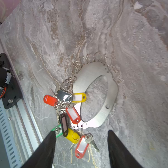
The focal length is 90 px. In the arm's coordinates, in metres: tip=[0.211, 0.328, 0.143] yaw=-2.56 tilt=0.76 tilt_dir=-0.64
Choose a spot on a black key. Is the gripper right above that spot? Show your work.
Black key: at (63, 95)
Where the gripper would land: (97, 118)
Gap right in the image ~ -0.084 m
Gap up in the image ~ 0.051 m
Image right, in the arm's axes = (cos(yaw), sin(yaw)) = (cos(-2.56), sin(-2.56)) = (-0.836, -0.549)
Image up, in the arm's axes = (-sin(yaw), cos(yaw)) = (0.549, -0.836)
Move = gap right * image right + gap up * image up = -0.084 * (-0.836, -0.549) + 0.051 * (0.549, -0.836) = (0.098, 0.003) m
Goal = tip + move = (0.211, 0.328) + (0.098, 0.003) = (0.309, 0.331) m
Length of the move = sqrt(0.098**2 + 0.003**2) = 0.098 m
Lined up (within 0.02 m)? 0.098 >= 0.02, so no
